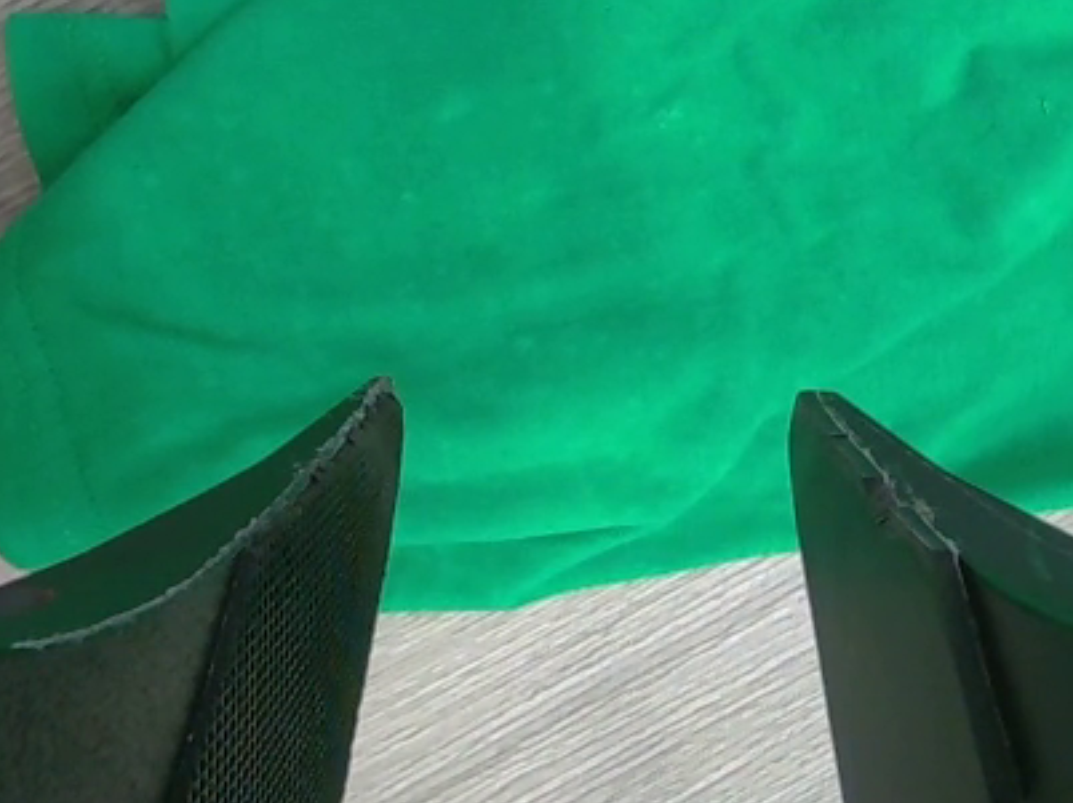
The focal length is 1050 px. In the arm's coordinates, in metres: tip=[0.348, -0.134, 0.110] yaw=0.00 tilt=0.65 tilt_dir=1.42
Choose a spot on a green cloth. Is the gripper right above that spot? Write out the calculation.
Green cloth: pixel (954, 28)
Where the gripper would land: (564, 277)
Offset right in the image ≈ 0.083 m
Offset up in the image ≈ 0.052 m
Image right, in the arm's axes = (cos(yaw), sin(yaw)) = (cos(0.00), sin(0.00)) = (1.000, 0.000)
Image up, in the arm's axes = (-sin(yaw), cos(yaw)) = (0.000, 1.000)
Move = offset right × image right + offset up × image up = 0.083 × (1.000, 0.000) + 0.052 × (0.000, 1.000) = (0.083, 0.052) m
New position = tip + move = (0.348, -0.134) + (0.083, 0.052) = (0.431, -0.082) m
Distance to move = √(0.083² + 0.052²) = 0.098 m
Lined up (within 0.02 m)? 0.098 ≥ 0.02, so no
